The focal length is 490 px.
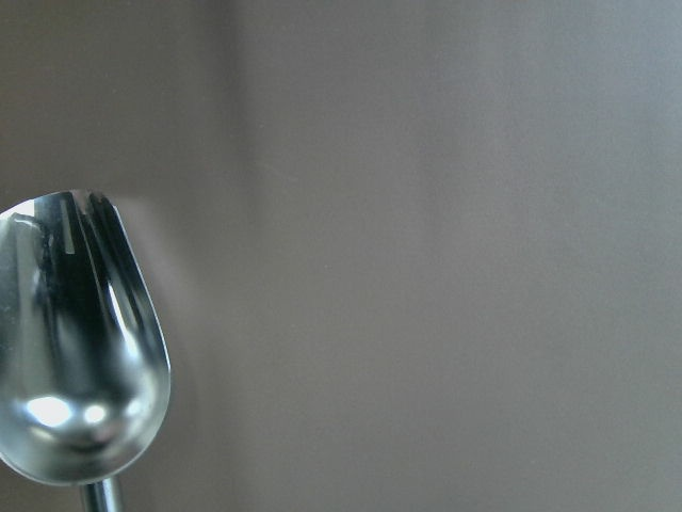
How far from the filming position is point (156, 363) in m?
0.255

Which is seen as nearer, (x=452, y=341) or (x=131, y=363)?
(x=131, y=363)

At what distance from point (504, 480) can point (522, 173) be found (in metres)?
0.187

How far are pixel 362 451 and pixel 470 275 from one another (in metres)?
0.123

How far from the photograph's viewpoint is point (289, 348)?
0.933 feet

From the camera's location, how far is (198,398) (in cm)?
28.5

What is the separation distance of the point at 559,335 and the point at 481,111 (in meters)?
0.140

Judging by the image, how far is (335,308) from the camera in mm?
283

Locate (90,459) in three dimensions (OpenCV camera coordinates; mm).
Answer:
(-125, 101, 243)

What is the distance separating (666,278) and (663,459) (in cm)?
11.6

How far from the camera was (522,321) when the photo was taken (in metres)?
0.291

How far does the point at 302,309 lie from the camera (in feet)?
0.925

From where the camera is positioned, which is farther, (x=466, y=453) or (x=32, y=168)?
(x=466, y=453)

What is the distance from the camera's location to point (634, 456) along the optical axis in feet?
1.010

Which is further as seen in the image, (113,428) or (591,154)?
(591,154)

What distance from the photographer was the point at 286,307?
0.922 feet

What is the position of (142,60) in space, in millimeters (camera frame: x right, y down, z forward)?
(-105, -102, 259)

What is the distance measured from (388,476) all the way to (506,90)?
0.236 m

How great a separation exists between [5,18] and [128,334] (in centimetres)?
17.5

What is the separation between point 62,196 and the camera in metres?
0.255

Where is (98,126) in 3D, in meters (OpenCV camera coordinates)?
(-0.130, -0.068, 0.262)
